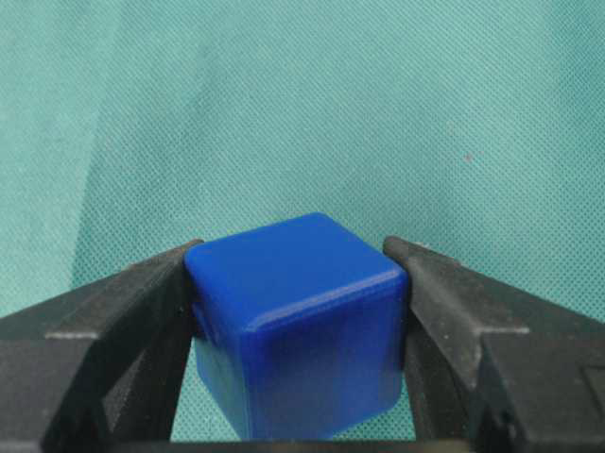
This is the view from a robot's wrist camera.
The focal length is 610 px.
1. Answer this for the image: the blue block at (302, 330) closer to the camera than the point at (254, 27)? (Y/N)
Y
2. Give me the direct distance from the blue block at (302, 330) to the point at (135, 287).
Approximately 0.036m
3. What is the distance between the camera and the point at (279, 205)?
Approximately 0.213m
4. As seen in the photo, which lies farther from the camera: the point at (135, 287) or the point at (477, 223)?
The point at (477, 223)
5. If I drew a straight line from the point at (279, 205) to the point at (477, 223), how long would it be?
Approximately 0.068m
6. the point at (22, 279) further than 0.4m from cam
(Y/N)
N
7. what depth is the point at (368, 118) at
Approximately 0.221m
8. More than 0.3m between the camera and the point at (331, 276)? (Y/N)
N
